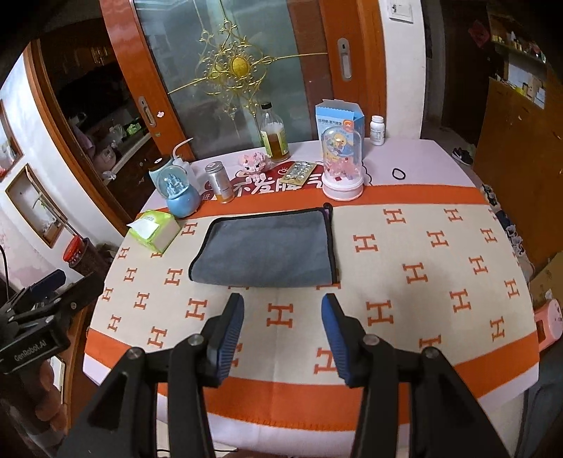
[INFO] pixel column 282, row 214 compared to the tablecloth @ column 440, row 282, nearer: the tablecloth @ column 440, row 282
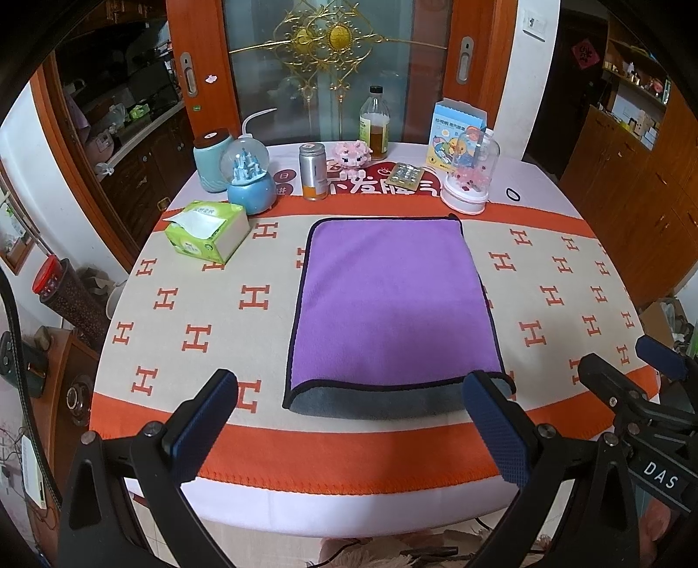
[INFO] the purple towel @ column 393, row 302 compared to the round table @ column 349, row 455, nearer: the round table
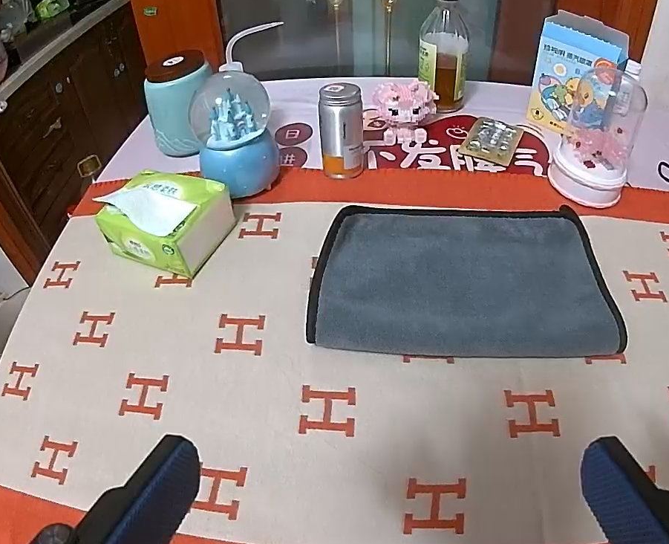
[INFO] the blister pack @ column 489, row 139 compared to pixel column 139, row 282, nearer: pixel column 139, row 282
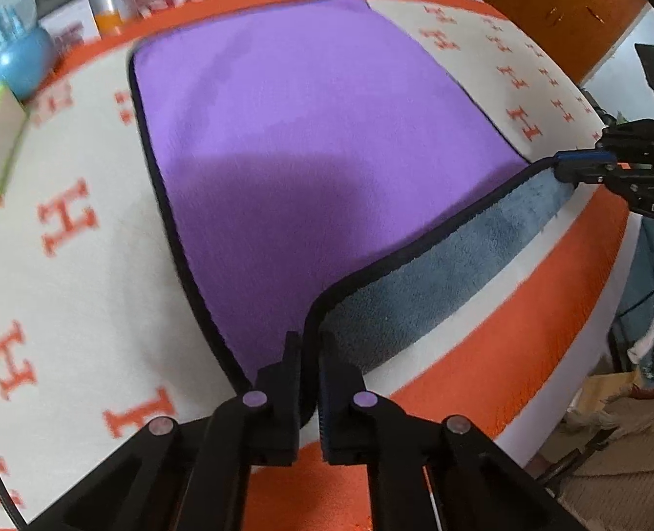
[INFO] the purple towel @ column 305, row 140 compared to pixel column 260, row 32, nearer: the purple towel @ column 305, row 140
